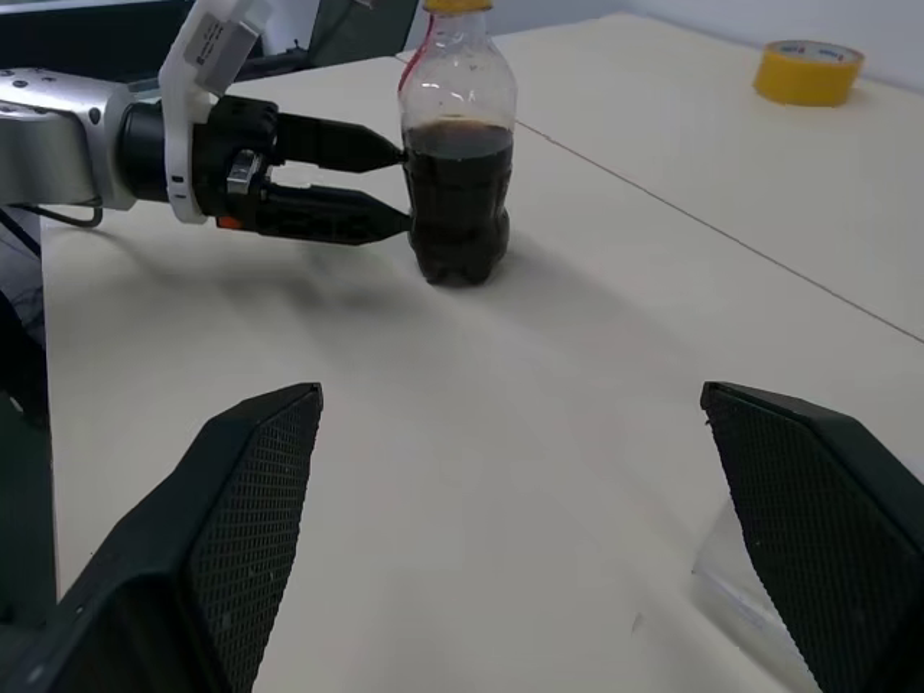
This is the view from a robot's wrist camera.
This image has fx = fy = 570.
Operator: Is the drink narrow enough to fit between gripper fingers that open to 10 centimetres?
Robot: Yes.
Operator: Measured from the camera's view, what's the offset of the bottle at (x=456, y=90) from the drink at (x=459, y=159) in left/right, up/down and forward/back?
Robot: Left by 0.1 centimetres, up by 2.9 centimetres and back by 1.4 centimetres.
